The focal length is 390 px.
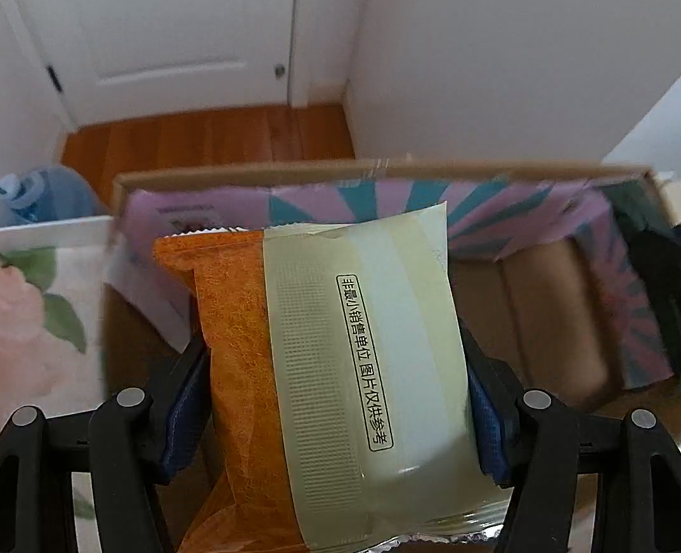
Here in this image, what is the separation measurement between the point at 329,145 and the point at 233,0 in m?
0.54

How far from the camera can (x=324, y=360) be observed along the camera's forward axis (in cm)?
8.9

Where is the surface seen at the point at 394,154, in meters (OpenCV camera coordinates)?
(0.127, -0.282, 0.873)

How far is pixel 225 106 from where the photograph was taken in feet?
3.77

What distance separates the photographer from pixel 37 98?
817 mm

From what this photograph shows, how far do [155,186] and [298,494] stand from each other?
12.6cm

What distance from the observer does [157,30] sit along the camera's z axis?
2.623 feet

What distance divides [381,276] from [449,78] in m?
0.59

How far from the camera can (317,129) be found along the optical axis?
3.901 feet

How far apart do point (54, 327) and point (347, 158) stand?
3.505ft

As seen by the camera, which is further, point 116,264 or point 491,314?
point 491,314

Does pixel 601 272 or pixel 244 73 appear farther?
pixel 244 73

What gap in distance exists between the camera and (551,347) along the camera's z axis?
0.805 ft

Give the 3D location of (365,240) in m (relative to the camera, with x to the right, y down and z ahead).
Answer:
(0.007, -0.010, 0.109)

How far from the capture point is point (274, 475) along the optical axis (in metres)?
0.08

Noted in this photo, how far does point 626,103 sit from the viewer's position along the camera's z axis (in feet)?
0.84

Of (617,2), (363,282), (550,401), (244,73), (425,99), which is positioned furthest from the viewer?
(244,73)
